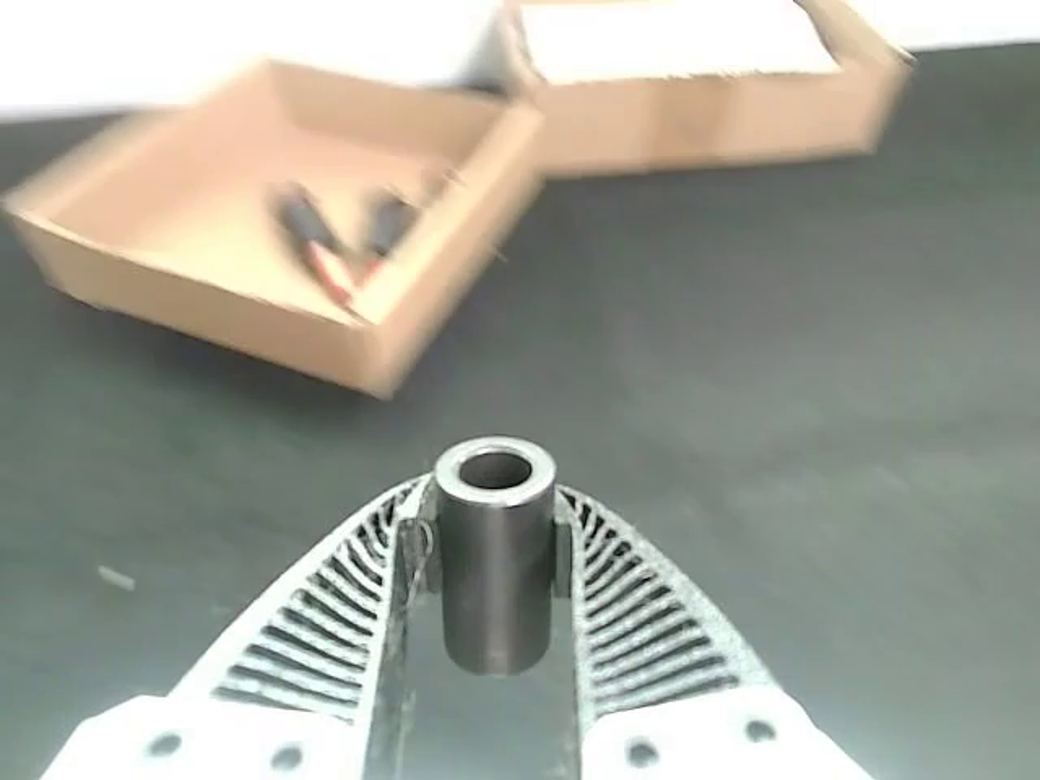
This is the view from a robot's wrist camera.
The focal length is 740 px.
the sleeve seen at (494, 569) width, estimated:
1.9 cm.
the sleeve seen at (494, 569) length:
4.1 cm.
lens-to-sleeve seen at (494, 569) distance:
12.0 cm.
